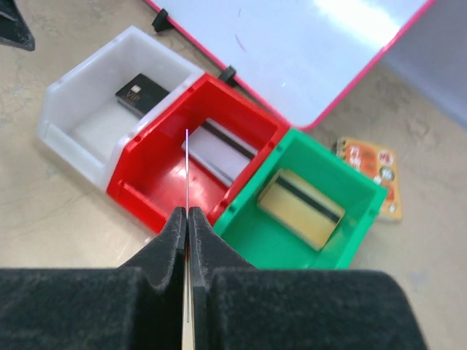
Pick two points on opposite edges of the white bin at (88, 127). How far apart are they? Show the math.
Physical size: about 18.4 cm
Opposite edges: (61, 157), (157, 41)
Size in pixels = sqrt((157 - 61)^2 + (157 - 41)^2) = 151 px
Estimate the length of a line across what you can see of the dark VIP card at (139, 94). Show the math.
Physical size: about 5.4 cm
Opposite edges: (126, 107), (154, 82)
Size in pixels = sqrt((154 - 126)^2 + (107 - 82)^2) = 38 px
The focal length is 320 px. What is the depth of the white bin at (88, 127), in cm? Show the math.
Distance from the camera = focal length * physical size / size in pixels = 320 * 18.4 / 151 = 39.0 cm
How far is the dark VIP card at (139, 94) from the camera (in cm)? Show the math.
Distance from the camera = focal length * physical size / size in pixels = 320 * 5.4 / 38 = 45.5 cm
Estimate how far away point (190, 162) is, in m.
0.41
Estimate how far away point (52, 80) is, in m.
0.46
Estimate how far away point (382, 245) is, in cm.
38.0
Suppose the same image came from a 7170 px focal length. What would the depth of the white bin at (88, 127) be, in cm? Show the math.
Distance from the camera = focal length * physical size / size in pixels = 7170 * 18.4 / 151 = 873.7 cm
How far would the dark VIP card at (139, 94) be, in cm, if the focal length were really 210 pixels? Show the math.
Distance from the camera = focal length * physical size / size in pixels = 210 * 5.4 / 38 = 29.8 cm
